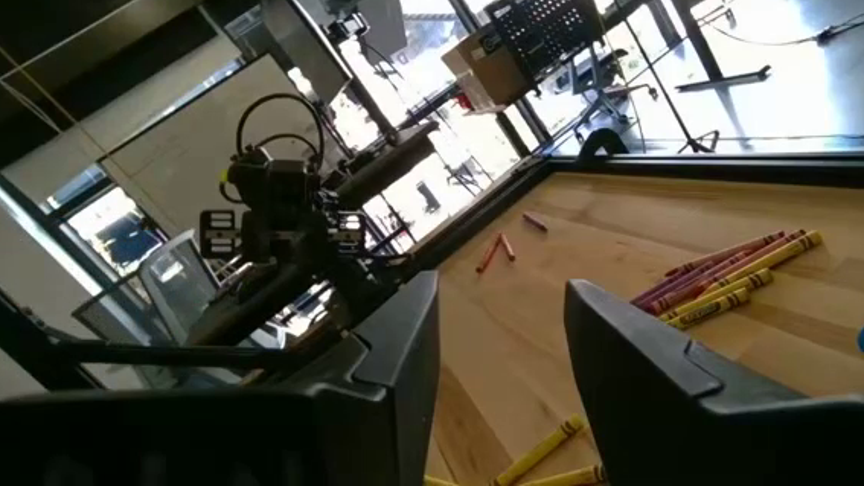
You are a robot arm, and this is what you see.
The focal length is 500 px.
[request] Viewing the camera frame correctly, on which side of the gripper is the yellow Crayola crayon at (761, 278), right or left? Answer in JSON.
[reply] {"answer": "right"}
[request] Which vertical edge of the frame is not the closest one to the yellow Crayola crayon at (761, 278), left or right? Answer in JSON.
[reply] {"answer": "left"}
